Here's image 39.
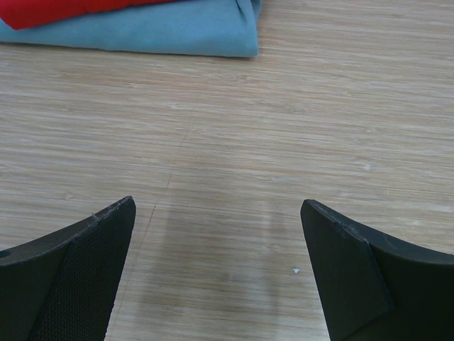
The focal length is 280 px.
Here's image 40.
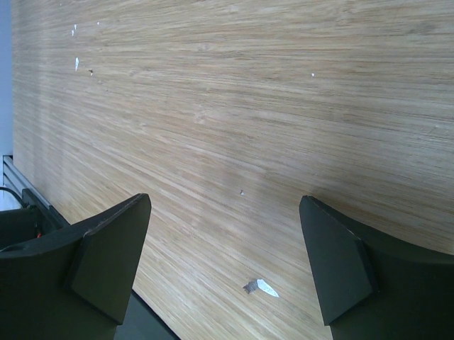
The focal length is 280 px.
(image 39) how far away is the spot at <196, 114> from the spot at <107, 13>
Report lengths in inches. 5 inches
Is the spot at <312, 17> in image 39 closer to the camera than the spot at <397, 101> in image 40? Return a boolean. False
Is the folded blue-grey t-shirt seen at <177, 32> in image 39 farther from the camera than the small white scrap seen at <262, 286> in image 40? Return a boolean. True
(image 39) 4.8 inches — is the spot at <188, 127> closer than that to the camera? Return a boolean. False
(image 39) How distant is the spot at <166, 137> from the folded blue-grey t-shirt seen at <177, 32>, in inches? 4 inches
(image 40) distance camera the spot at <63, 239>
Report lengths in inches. 3 inches
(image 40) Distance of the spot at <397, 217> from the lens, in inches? 5 inches
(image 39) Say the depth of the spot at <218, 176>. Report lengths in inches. 8 inches
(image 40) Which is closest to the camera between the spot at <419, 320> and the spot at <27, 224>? The spot at <419, 320>
